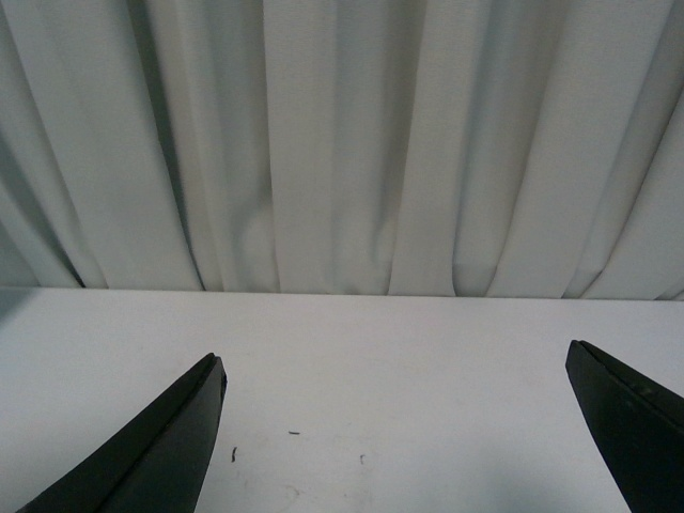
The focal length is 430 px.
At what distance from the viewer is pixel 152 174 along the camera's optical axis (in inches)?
18.37

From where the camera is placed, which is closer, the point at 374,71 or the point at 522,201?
the point at 374,71

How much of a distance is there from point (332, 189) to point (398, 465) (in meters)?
0.277

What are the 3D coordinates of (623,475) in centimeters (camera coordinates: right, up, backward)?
(5.5, -4.2, -8.3)

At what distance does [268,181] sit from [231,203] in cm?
5.1

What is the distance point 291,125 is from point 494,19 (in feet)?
0.670

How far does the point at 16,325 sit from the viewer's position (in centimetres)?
51.9

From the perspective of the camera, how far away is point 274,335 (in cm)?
50.2

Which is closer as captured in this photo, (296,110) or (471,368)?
(296,110)

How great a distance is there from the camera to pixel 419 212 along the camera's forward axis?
467 millimetres

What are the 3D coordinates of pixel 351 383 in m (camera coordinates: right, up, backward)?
(0.009, -0.125, -0.436)

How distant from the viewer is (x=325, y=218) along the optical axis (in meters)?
0.481

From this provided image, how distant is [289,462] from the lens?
1.178 ft

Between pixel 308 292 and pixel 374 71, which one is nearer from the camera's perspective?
pixel 374 71

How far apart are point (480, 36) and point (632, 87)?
0.480 feet

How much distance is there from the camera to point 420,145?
418 mm

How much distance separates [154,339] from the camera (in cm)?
49.6

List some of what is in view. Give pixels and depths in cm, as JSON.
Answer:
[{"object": "white table", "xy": [406, 322], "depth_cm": 51.9}]
